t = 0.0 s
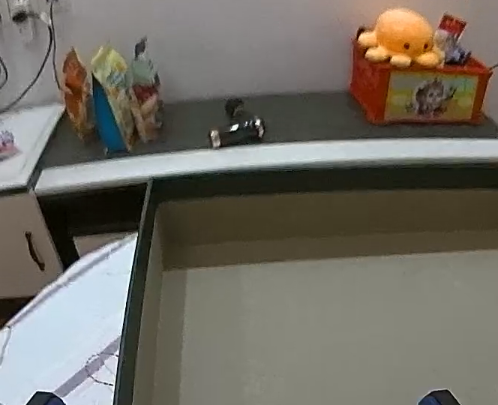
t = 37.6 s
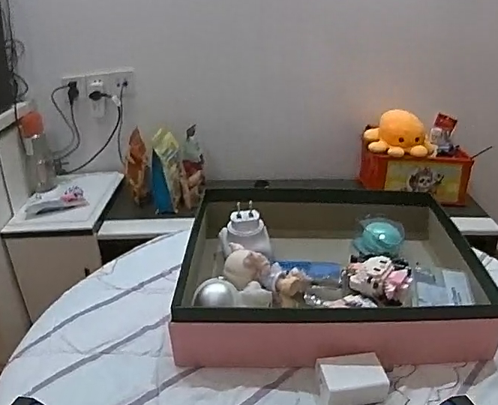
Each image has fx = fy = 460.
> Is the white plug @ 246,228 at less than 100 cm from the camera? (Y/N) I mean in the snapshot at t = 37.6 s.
Y
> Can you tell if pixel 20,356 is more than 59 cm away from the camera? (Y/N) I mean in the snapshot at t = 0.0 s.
N
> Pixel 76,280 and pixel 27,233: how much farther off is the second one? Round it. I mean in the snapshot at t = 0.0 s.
about 69 cm
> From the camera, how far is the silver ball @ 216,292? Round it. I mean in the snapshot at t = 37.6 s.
about 38 cm
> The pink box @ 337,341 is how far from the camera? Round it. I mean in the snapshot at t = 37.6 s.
about 34 cm
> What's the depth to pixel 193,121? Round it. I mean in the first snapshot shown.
about 113 cm
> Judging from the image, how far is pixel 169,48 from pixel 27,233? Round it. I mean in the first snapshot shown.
about 59 cm
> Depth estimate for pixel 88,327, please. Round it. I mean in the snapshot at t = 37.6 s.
about 40 cm
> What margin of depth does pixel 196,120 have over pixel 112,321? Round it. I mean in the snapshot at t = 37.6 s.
about 108 cm
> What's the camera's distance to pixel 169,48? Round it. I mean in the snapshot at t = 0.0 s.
about 116 cm
